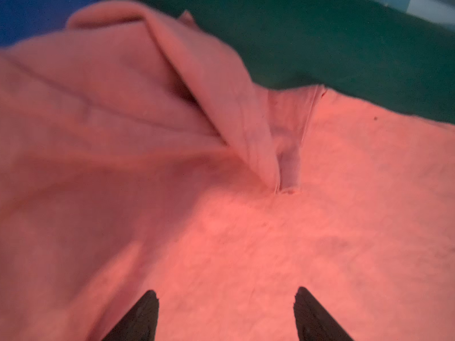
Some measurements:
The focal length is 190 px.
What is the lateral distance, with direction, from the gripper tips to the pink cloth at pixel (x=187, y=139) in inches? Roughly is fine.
left: 1
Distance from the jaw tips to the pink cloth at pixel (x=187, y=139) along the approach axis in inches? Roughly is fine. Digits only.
3
